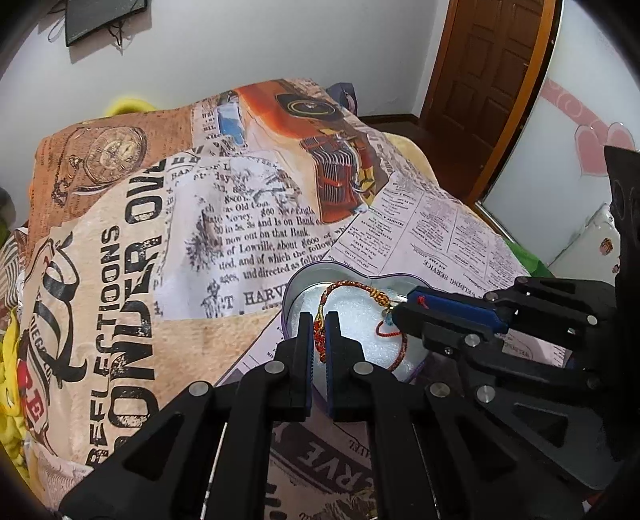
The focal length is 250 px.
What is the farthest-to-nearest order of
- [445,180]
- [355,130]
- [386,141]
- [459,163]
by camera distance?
[459,163] > [445,180] > [355,130] > [386,141]

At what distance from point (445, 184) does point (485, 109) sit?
2.327ft

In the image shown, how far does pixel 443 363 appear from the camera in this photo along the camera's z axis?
0.479ft

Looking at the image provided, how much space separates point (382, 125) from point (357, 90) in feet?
1.393

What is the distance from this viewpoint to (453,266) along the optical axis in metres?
0.199

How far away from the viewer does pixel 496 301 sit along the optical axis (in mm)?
98

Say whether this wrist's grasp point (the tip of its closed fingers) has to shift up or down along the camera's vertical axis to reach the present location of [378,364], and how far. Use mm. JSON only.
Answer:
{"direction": "down", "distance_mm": 28}

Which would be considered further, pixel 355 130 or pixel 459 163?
pixel 459 163

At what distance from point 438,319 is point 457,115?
1974mm

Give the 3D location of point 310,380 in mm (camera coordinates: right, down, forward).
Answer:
(-4, 41, 75)

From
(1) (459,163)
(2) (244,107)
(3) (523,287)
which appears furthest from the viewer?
(1) (459,163)

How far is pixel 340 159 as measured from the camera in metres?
0.285

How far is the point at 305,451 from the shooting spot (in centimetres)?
11.3

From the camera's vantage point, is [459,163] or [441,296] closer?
[441,296]

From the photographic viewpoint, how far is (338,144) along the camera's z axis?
33.4 cm

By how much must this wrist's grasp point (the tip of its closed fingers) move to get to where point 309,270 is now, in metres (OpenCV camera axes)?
(-0.008, -0.026, 0.032)

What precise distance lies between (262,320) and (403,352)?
0.329 ft

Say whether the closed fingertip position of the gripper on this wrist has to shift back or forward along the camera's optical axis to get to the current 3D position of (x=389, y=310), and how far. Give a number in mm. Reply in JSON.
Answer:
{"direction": "forward", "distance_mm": 23}

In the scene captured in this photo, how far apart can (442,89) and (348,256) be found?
6.541ft

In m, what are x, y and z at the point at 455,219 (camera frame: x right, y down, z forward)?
(0.150, -0.042, 0.242)

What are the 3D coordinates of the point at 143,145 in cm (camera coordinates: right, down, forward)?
(-30.8, -19.6, 31.2)

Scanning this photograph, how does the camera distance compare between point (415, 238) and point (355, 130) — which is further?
point (355, 130)

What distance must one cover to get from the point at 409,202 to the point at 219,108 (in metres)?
0.514

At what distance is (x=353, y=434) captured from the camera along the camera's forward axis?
12.1 centimetres

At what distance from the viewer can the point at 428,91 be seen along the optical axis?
151.3 cm

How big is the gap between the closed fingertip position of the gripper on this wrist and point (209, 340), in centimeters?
8.4

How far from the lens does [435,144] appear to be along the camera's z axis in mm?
1636
